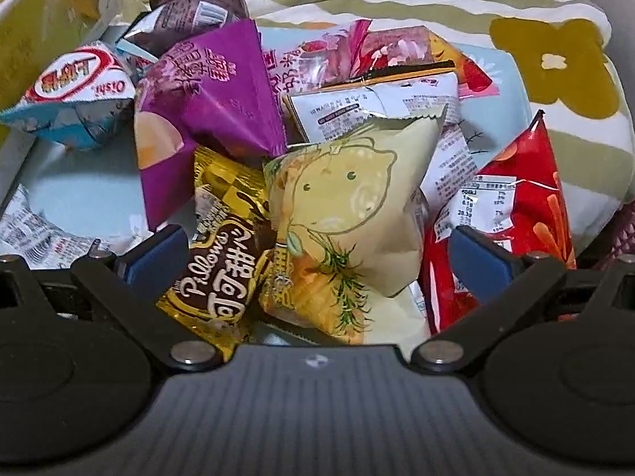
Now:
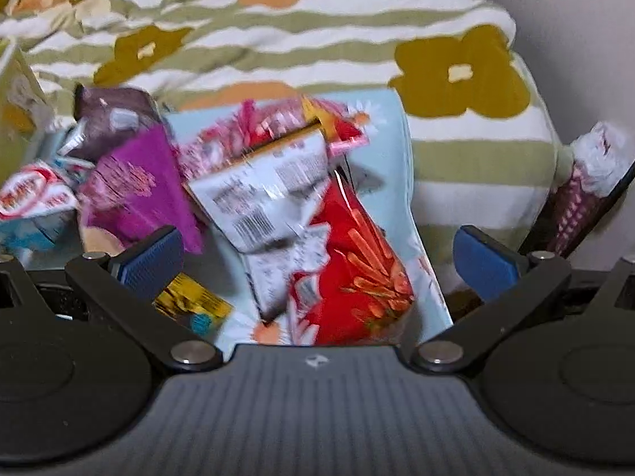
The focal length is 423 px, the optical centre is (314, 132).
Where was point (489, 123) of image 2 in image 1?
[578, 119]
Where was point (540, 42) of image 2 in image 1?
[626, 51]
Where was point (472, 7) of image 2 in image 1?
[571, 1]
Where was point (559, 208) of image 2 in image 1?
[618, 227]
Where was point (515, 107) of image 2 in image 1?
[604, 109]
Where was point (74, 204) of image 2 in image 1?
[131, 93]
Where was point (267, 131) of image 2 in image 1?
[384, 58]
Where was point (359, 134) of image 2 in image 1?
[487, 85]
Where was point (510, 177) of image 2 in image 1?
[588, 180]
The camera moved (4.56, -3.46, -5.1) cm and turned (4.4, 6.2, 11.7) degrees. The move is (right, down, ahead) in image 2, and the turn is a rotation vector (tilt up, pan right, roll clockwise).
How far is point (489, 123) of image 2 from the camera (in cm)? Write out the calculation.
Same point in image 1: (578, 119)
Lens distortion: too large to triangulate
Depth ~ 63.6 cm
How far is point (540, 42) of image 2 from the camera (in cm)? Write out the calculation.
Same point in image 1: (626, 51)
Lens distortion: too large to triangulate
Depth ~ 92.2 cm
